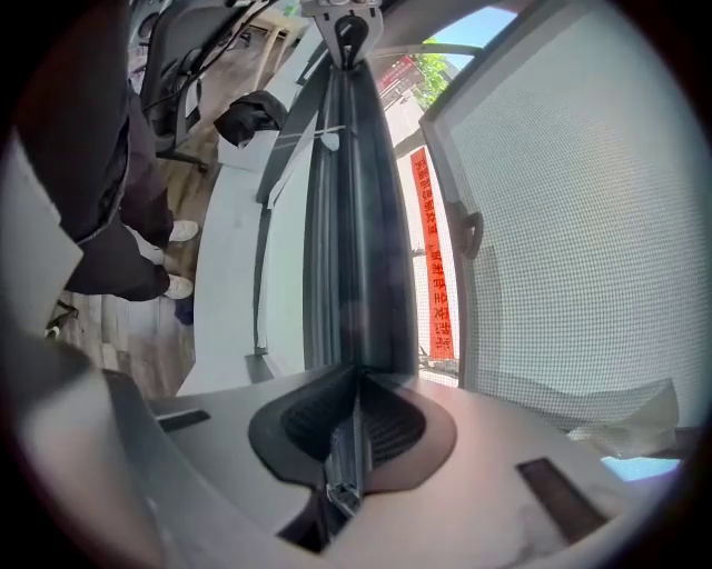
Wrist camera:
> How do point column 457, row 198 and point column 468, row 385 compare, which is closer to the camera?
Should be point column 468, row 385.
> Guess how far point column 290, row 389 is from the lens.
6.5 cm or so.
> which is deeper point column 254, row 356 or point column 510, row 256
It would be point column 254, row 356.
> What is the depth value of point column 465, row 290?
I'd estimate 31.7 cm.
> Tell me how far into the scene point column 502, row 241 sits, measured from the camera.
About 26.6 cm.
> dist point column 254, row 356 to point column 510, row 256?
I'd say 105.8 cm.
